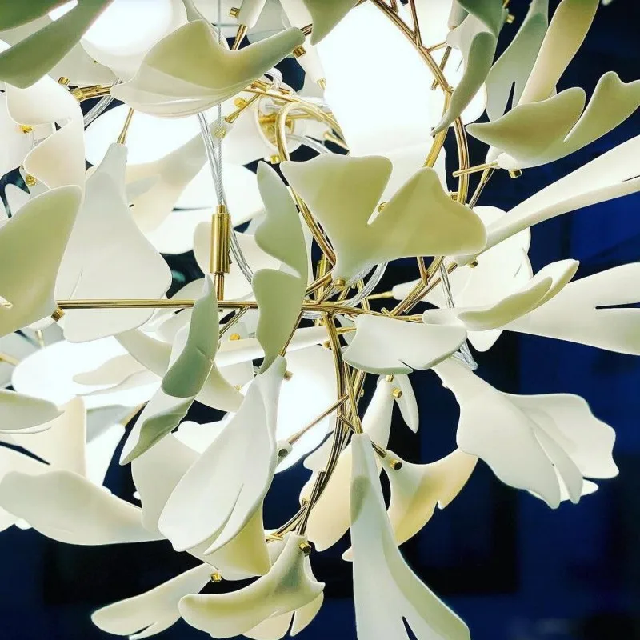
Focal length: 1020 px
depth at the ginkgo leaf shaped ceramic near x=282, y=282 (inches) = 17.9
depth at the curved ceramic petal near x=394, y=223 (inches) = 19.0
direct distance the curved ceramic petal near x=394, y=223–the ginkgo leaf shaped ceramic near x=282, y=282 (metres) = 0.066
